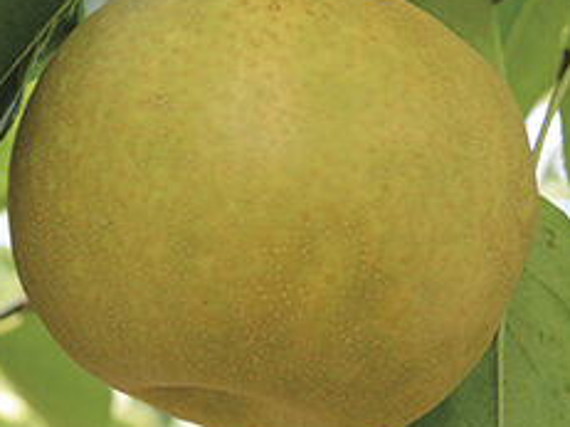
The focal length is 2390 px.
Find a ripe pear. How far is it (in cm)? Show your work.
Position in the image: (272, 203)
Edges: (16, 144), (519, 262)
Apparent size = √((519 − 16)² + (262 − 144)²) = 517 px
Physical size ≈ 9.1 cm
Distance = focal length × physical size ÷ apparent size = 2390 × 9.1 ÷ 517 = 42.1 cm
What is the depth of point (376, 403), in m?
0.430
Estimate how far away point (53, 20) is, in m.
0.456
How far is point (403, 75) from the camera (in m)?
0.419
